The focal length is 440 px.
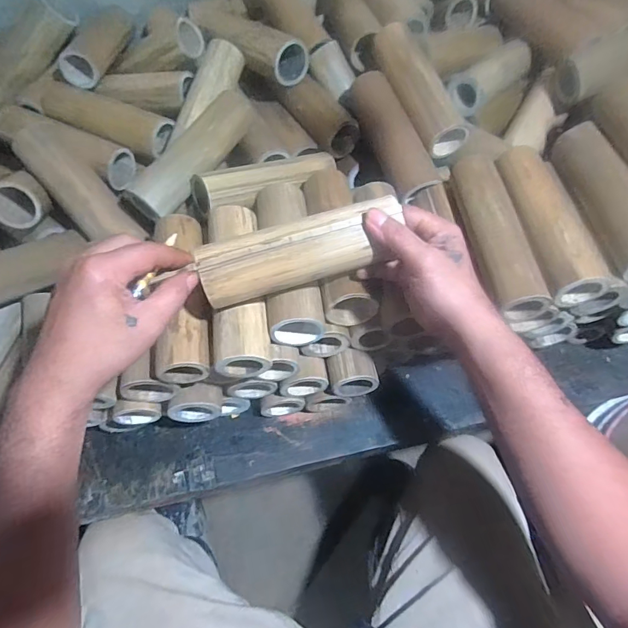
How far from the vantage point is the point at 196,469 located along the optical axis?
513 mm

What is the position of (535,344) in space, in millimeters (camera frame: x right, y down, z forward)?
(275, 38, 542)

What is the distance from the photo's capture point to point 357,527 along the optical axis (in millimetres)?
954

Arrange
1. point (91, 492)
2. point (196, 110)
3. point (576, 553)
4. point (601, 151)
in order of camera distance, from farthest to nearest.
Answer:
point (196, 110) > point (91, 492) > point (601, 151) > point (576, 553)

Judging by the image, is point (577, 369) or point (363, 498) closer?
point (577, 369)

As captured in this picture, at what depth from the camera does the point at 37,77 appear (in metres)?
0.605

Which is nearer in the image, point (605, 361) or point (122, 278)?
point (122, 278)

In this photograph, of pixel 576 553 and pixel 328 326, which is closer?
pixel 576 553

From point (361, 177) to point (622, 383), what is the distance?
1.472ft

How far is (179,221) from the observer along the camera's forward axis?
0.465 metres

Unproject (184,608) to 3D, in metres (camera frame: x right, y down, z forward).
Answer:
(-0.133, 0.303, 0.451)

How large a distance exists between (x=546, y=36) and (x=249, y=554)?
101.1 centimetres

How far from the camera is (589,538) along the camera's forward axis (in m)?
0.309

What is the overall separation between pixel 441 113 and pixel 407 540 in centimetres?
50.5

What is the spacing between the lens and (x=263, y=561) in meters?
0.899

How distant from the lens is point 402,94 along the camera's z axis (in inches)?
21.11

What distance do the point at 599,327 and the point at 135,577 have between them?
2.054 ft

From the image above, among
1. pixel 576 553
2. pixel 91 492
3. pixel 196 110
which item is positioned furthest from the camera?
pixel 196 110

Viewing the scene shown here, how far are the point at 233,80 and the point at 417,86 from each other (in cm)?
24.2

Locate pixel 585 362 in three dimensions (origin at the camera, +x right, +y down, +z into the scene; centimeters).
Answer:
(36.6, 6.6, 59.0)

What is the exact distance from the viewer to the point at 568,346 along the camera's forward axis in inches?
23.41

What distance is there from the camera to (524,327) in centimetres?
47.1

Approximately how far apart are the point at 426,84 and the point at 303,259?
299 millimetres
